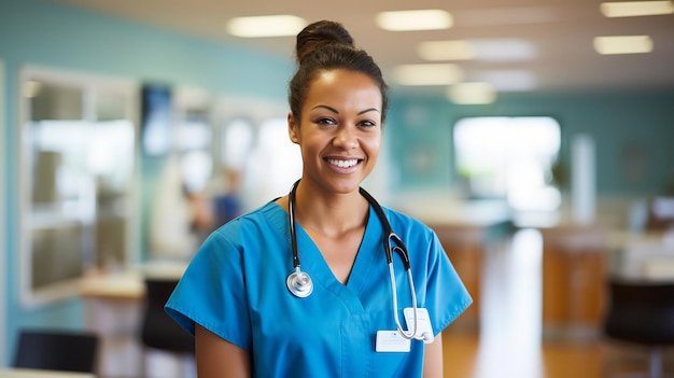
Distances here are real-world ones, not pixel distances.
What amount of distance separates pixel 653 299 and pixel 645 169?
10453 millimetres

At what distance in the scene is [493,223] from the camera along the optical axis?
45.1 ft

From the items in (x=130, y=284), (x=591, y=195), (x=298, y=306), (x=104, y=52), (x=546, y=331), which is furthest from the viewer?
(x=591, y=195)

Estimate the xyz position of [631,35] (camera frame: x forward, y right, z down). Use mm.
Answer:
(7207, 2366, -1237)

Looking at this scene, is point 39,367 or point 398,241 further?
point 39,367

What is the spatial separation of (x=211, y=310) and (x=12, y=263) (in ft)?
14.0

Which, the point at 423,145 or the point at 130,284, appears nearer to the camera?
the point at 130,284

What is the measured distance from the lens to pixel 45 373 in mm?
3104

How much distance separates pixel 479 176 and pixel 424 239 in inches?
575

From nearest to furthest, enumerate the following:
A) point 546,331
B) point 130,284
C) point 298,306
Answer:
point 298,306 < point 130,284 < point 546,331

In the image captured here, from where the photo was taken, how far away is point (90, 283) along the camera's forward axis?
5.46 metres

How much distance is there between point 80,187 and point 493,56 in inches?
177

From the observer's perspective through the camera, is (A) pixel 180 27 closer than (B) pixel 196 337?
No

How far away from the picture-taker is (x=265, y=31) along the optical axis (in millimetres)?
7133

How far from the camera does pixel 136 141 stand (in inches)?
275

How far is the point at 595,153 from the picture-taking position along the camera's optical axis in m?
15.6

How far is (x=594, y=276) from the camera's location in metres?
7.84

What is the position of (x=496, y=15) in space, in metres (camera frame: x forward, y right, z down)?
(6.02, 1.07, -1.16)

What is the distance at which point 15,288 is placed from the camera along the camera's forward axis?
5547 millimetres

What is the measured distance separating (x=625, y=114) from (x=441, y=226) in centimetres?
841

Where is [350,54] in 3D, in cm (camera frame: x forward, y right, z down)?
(168, 3, -25)

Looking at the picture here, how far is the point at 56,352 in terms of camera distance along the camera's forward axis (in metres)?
3.38

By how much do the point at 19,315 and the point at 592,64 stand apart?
21.9 feet
